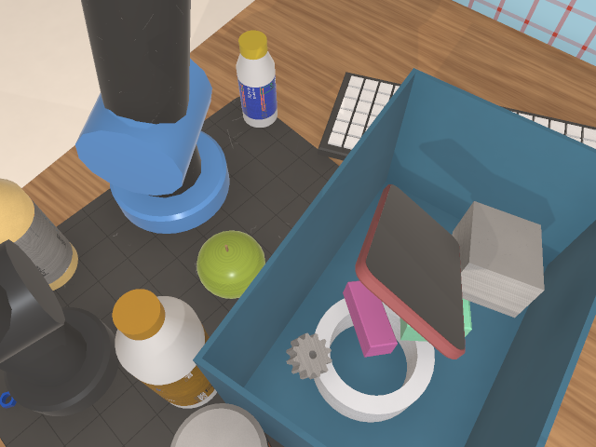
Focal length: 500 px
the block at <499, 259>/the bottle at <256, 80> closer to camera ... the block
point <94, 272> or point <38, 227> in front ... point <38, 227>
point <528, 243> distance from lens ... 38.6 cm
direct distance the bottle at <256, 80>–the block at <499, 259> ... 32.1 cm
est. distance point <38, 227> to point <94, 272> ... 9.1 cm
point <534, 359> camera depth ... 38.4 cm
